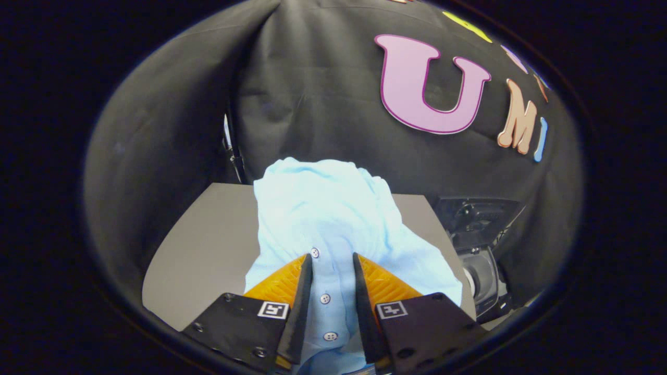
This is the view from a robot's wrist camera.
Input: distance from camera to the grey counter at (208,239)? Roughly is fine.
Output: The grey counter at (208,239) sits about 7 in away.
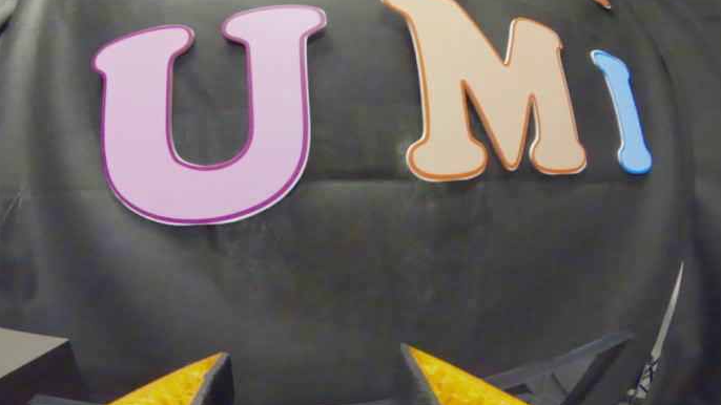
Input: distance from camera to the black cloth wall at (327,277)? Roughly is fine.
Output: The black cloth wall at (327,277) sits about 14 in away.
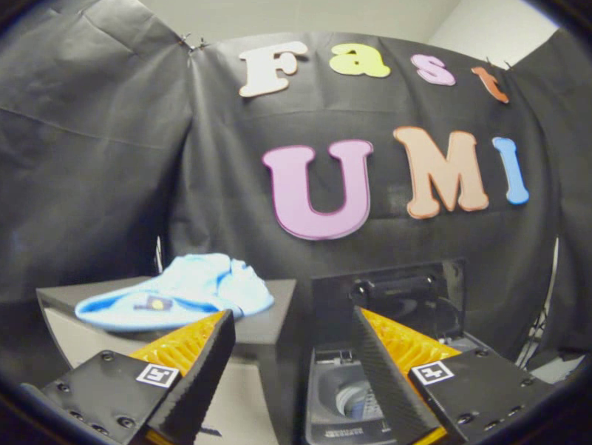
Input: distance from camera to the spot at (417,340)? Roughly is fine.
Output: The spot at (417,340) sits about 4 in away.
